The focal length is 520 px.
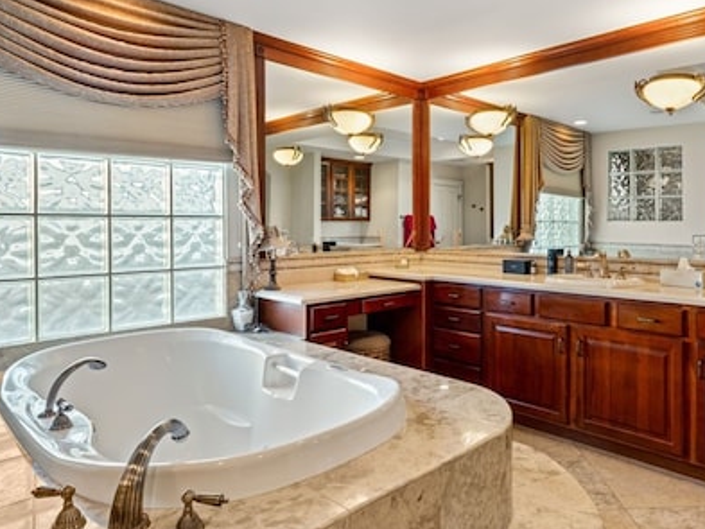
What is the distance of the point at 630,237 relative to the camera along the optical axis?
2971 mm

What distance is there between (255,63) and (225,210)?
93 cm

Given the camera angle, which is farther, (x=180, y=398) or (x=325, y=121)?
(x=325, y=121)

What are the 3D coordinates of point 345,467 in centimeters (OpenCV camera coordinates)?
(-1, 51, 137)

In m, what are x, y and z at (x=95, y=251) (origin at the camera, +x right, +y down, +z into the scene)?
(-1.29, -0.08, 2.92)

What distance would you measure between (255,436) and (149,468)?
3.88 ft

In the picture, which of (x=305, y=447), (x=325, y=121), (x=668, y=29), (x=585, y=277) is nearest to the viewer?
(x=305, y=447)

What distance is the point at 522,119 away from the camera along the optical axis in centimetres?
361

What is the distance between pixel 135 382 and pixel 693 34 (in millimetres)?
3328

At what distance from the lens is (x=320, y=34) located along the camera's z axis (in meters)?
3.20

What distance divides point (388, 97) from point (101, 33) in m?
2.02

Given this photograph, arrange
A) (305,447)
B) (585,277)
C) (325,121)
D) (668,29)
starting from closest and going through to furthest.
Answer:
(305,447) → (668,29) → (585,277) → (325,121)

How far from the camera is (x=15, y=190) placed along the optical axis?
2695 mm

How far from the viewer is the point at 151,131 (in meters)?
2.91

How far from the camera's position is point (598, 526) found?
4.91ft

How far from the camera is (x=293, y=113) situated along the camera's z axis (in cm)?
354

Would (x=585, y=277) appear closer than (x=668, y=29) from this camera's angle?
No

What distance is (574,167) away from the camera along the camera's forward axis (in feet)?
10.7

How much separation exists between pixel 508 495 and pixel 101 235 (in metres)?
2.40

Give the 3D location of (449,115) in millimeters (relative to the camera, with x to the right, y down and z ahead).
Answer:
(800, -1211, 4063)

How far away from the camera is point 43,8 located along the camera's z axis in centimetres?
253

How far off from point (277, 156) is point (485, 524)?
2.61m

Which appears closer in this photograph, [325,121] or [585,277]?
[585,277]
